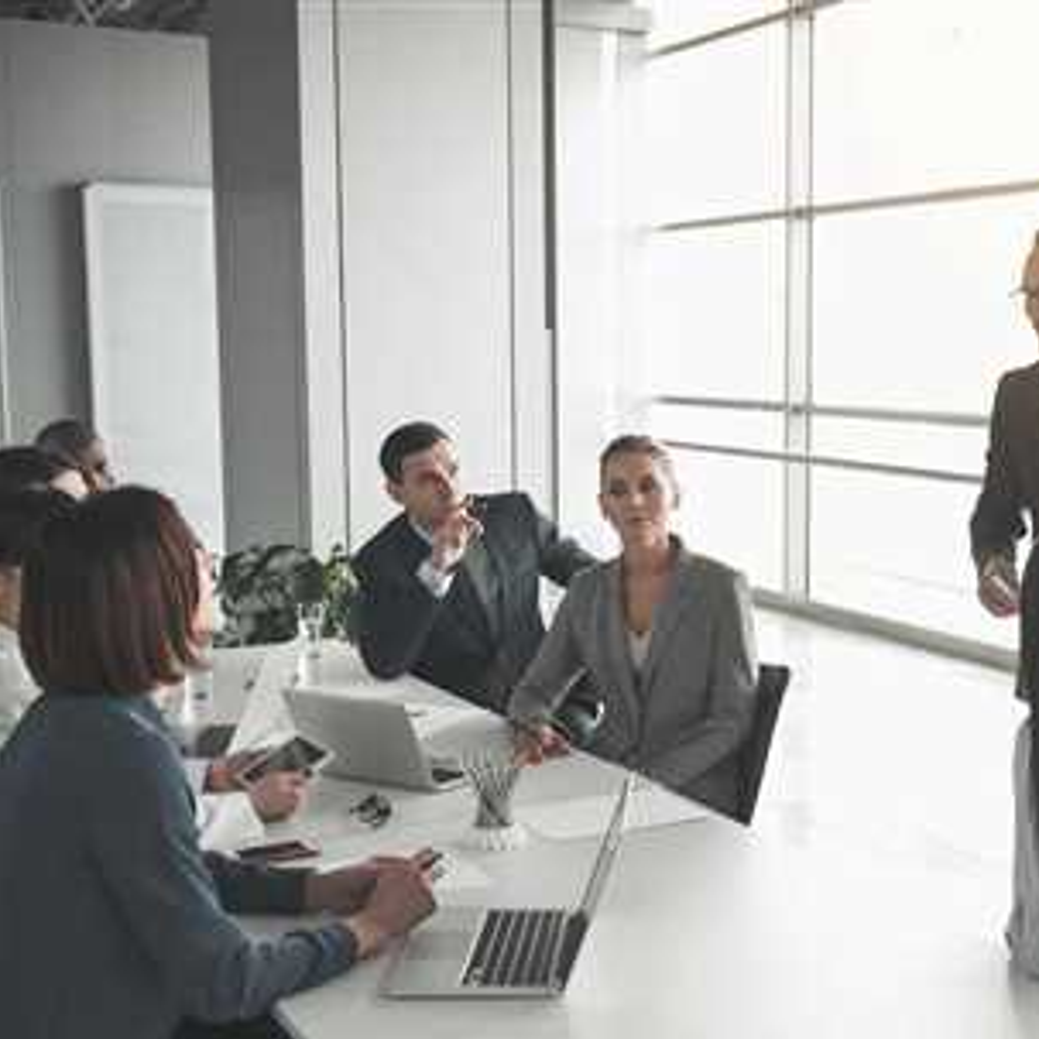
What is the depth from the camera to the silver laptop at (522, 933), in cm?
209.6
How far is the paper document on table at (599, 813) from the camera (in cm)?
279.7
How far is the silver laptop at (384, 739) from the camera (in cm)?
293.9
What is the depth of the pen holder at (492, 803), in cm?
265.4
